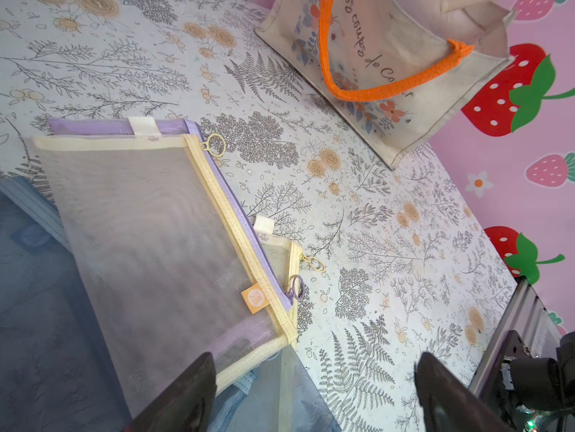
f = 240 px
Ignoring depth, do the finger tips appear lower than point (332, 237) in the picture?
yes
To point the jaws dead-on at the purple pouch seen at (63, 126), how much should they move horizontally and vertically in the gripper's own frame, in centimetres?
left 22.1 and up 6.5
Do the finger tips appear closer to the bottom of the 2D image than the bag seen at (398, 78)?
yes
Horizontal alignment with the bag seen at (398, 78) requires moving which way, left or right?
right
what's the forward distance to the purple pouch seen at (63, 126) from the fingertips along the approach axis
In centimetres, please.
15.9
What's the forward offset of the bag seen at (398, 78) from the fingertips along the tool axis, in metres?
0.295
